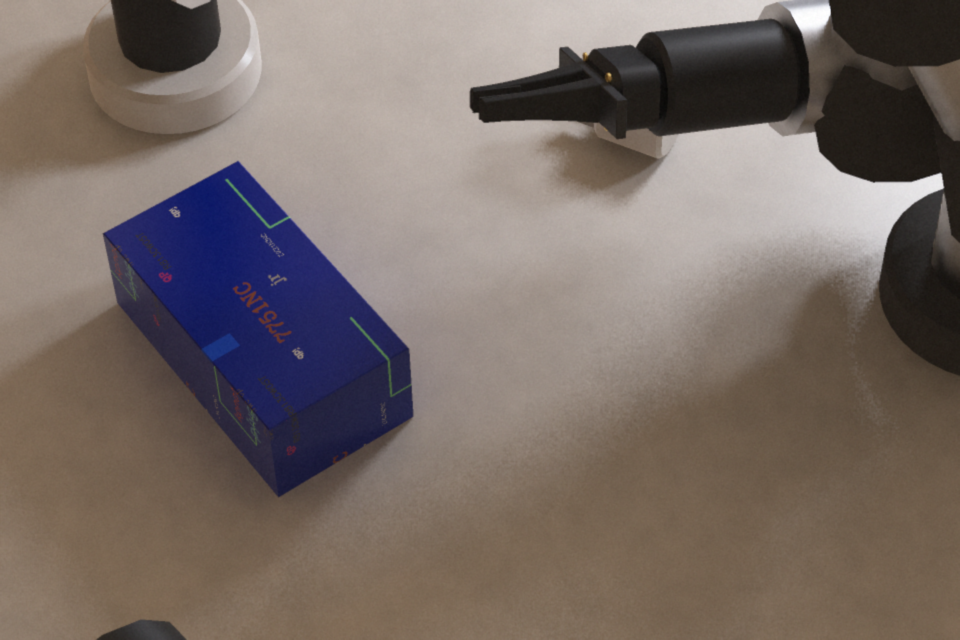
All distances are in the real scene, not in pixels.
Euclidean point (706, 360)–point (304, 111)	0.3 metres
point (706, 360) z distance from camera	1.4 metres
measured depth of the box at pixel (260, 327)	1.4 metres
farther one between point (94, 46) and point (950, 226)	point (94, 46)
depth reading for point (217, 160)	1.5 metres
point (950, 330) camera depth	1.4 metres
